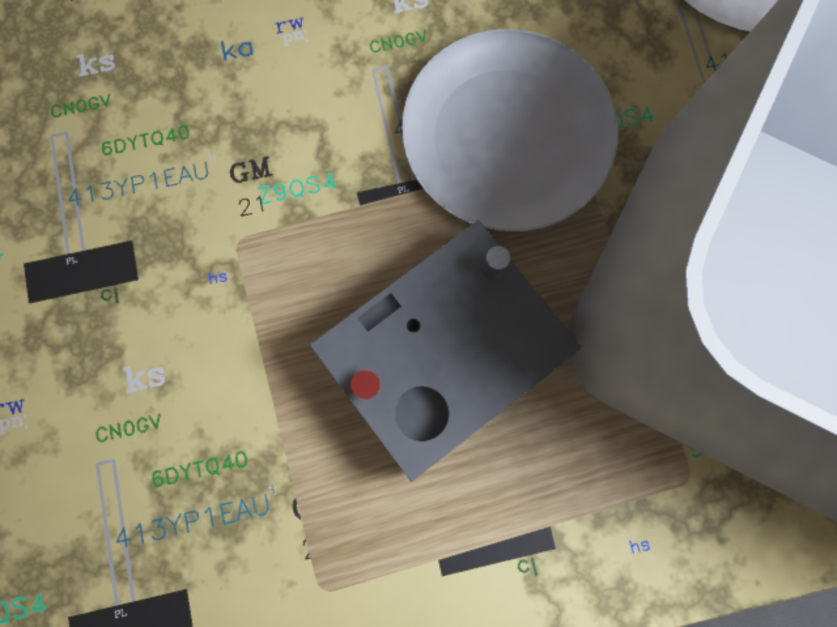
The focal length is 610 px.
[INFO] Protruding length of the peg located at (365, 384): 0.5 inches
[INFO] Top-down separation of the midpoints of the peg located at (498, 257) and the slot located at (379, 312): 4.0 inches
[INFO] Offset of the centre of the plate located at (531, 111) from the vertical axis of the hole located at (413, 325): 8.5 inches
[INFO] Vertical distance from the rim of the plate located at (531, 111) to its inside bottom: 0.8 inches
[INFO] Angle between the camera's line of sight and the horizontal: 81°
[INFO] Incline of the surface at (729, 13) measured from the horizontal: 17°
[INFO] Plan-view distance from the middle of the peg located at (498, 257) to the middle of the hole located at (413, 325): 3.2 inches
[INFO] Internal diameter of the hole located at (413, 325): 0.5 inches
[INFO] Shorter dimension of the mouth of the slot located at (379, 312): 0.6 inches
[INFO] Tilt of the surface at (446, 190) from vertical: 65°
